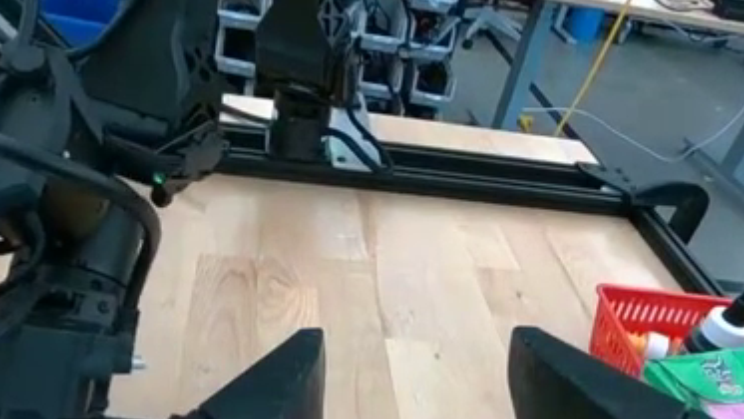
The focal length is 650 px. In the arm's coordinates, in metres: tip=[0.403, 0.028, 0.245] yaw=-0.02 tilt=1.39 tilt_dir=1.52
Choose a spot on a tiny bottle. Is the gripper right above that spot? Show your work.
Tiny bottle: pixel (729, 330)
Going straight down, the gripper lands: below the image
Error right in the image ≈ 0.243 m
Error up in the image ≈ 0.223 m
Image right, in the arm's axes = (cos(yaw), sin(yaw)) = (cos(-0.02), sin(-0.02)) = (1.000, -0.020)
Image up, in the arm's axes = (-sin(yaw), cos(yaw)) = (0.020, 1.000)
Move = error right · image right + error up · image up = 0.243 · (1.000, -0.020) + 0.223 · (0.020, 1.000) = (0.247, 0.218) m
Goal = tip + move = (0.403, 0.028) + (0.247, 0.218) = (0.650, 0.246) m
Distance to move = √(0.247² + 0.218²) = 0.329 m
Lined up (within 0.02 m)? 0.329 ≥ 0.02, so no
